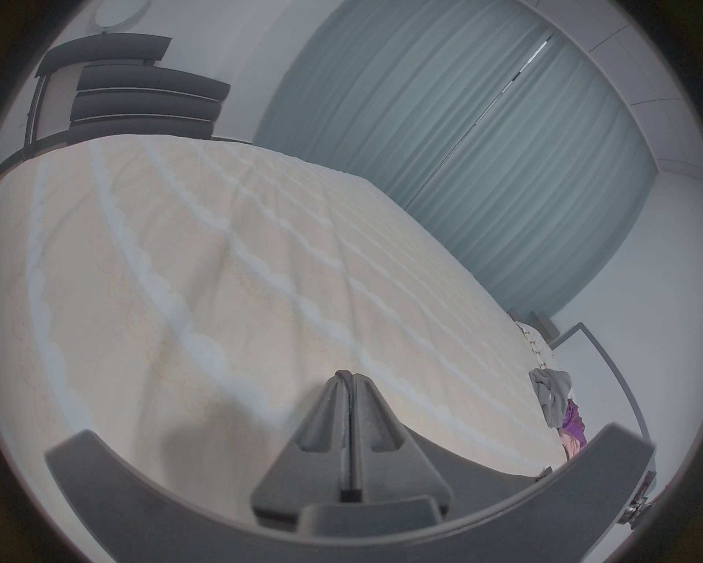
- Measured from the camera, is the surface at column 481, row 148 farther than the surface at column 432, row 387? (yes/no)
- yes
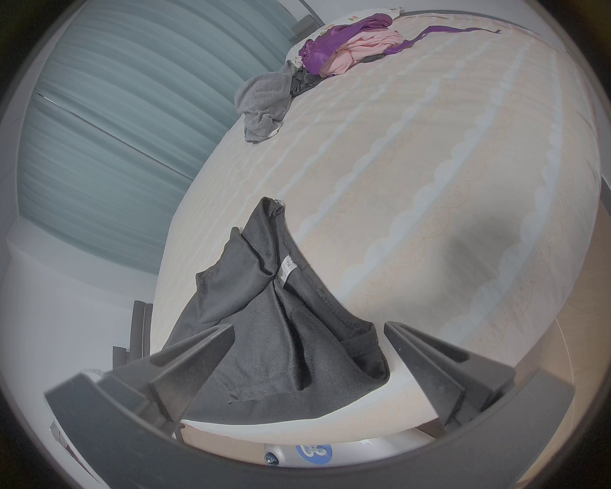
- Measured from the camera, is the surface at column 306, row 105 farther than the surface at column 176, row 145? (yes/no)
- no
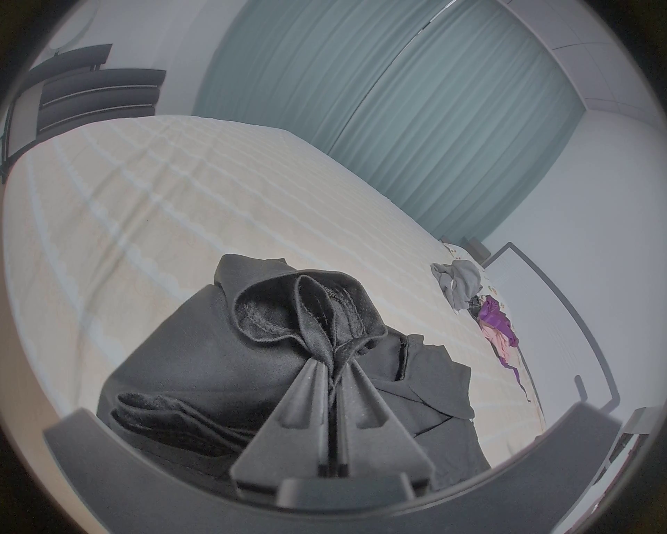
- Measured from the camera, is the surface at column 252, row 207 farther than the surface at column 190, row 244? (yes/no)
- yes
